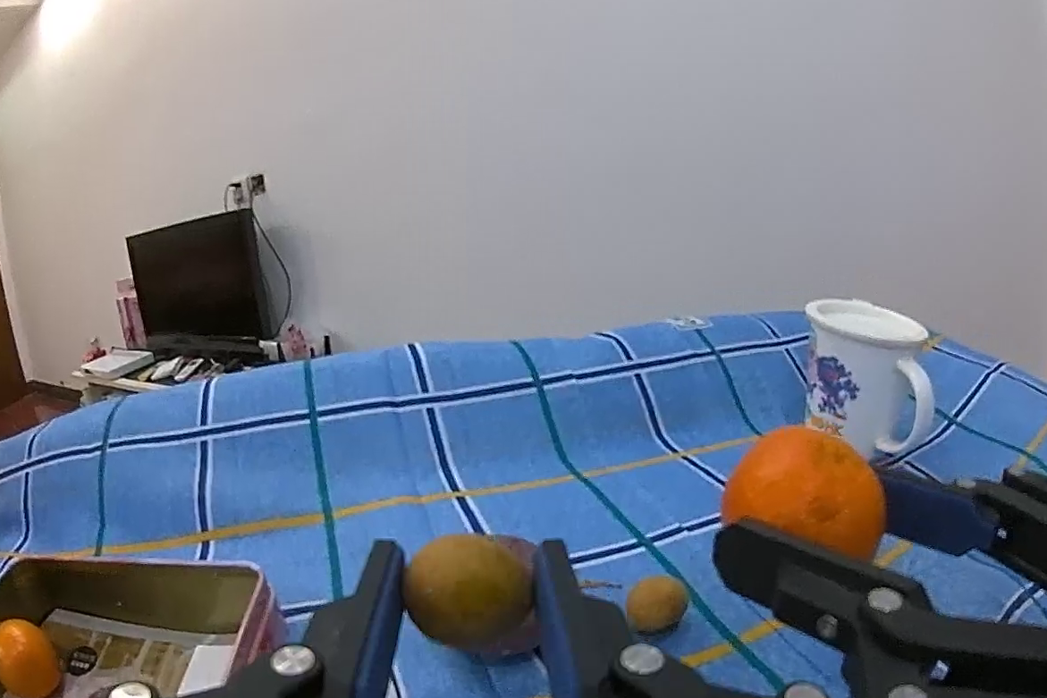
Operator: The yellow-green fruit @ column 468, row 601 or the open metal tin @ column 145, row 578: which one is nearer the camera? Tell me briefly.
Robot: The yellow-green fruit is closer to the camera.
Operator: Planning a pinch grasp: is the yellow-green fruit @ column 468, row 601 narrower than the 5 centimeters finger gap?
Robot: Yes
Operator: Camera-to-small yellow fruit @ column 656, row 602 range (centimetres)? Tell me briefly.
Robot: Looks like 20.9 centimeters.
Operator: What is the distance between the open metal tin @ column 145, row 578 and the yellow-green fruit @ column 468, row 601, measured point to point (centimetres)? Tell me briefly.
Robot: The distance is about 17.7 centimeters.
